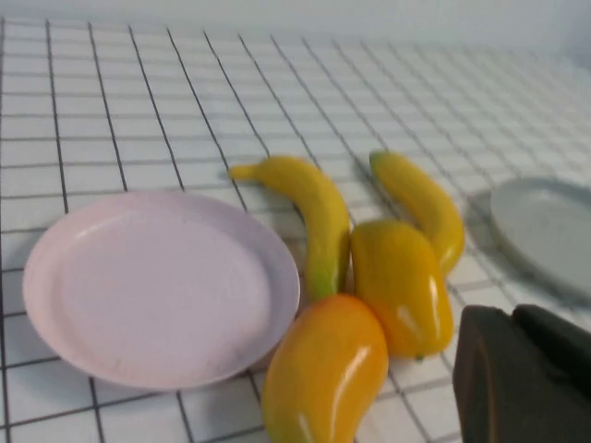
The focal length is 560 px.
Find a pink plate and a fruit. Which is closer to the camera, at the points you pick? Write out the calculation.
Pink plate: pixel (161, 291), depth ≈ 39.4 cm
Fruit: pixel (327, 371), depth ≈ 31.0 cm
Comparison: 31.0 < 39.4
Closer: fruit
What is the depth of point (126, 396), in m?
0.33
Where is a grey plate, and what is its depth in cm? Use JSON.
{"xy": [540, 214], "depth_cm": 53.2}
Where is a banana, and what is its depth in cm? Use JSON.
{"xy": [286, 174], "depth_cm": 49.1}
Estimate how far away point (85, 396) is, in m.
0.33
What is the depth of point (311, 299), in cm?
40.7
